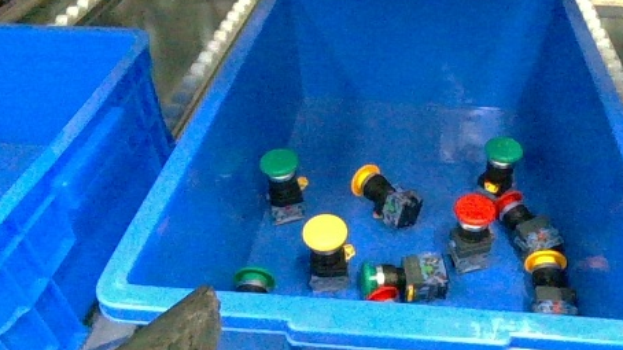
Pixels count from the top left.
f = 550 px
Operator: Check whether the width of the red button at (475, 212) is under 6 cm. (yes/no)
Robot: yes
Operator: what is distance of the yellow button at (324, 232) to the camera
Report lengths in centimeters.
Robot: about 48.8 cm
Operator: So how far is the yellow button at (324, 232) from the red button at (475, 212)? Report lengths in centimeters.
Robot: about 14.2 cm
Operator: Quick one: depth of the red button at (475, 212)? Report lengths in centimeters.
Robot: about 51.6 cm
